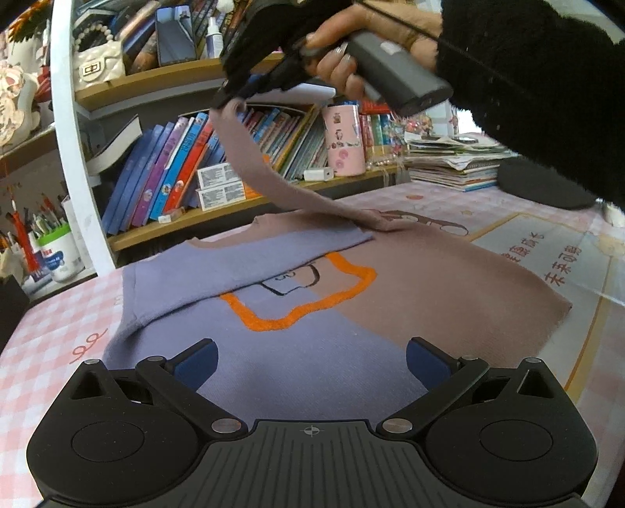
Input: Looking at this photo, would you say the bookshelf at (219, 211) is nearer to the camera than the white post at (74, 156)? True or false?
Output: False
Input: Please compare the sweater at (410, 289) and the surface at (334, 353) and say which is nearer to the camera.
Output: Looks like the surface at (334, 353).
Input: Farther one, the surface at (125, 179) or the printed mat at (547, 250)?
Output: My answer is the surface at (125, 179).
Input: Would you say the surface at (181, 45) sits under 0.2 m away from the camera? True or false?
Output: False
Input: I'd like the distance from the camera to the surface at (409, 83).
Output: It's 0.147 m away.
Input: Of the surface at (91, 322) and the surface at (408, 105), which one is farther from the camera?
Output: The surface at (91, 322).
Input: What's the distance between the bookshelf at (219, 211) and the sweater at (410, 289)?
Output: Around 0.394 m.
Input: What's the camera's distance to the surface at (127, 306)?
Output: 0.271 m.
